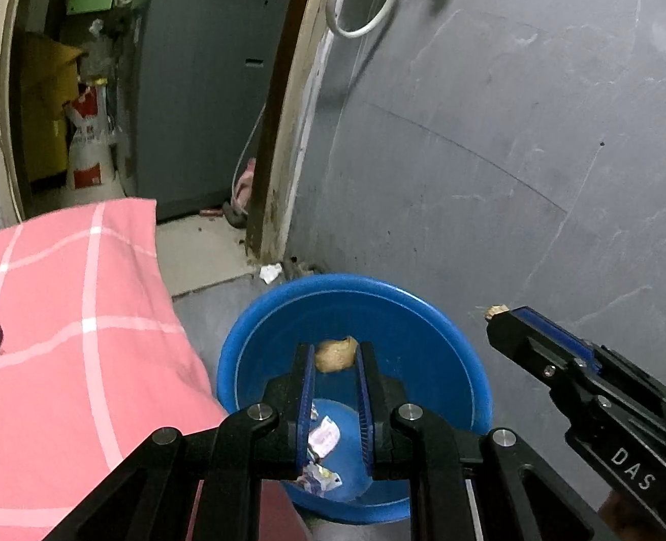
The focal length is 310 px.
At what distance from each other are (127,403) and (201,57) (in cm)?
99.5

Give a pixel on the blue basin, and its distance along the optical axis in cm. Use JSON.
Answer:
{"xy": [456, 336], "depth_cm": 33.4}

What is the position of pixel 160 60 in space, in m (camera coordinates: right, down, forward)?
(-0.502, -0.612, 0.649)

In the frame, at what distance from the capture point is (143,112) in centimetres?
71.9

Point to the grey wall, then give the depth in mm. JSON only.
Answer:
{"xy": [506, 132], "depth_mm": 466}

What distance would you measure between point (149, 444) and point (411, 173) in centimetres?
68.9

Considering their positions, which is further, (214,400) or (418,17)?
(418,17)

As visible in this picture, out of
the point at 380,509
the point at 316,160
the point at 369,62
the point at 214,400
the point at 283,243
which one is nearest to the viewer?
the point at 214,400

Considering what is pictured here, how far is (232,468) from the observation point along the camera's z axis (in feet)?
0.19

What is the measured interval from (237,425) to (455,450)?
0.06 m

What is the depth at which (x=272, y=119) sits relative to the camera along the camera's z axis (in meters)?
0.76

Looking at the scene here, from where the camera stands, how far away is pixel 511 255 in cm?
52.4

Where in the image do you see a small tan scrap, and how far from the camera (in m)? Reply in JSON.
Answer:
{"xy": [336, 354], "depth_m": 0.124}

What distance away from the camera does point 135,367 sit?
133 millimetres

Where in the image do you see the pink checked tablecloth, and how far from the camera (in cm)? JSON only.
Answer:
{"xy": [74, 336], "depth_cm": 12.9}

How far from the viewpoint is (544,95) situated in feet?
1.26

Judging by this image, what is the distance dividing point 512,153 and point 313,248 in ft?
2.23

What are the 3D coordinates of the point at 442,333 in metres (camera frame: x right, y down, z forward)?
(0.128, 0.074, 0.345)

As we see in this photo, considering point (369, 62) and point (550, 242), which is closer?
point (550, 242)

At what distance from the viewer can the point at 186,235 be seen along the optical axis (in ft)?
3.39

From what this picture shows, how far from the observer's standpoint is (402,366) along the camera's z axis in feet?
1.32
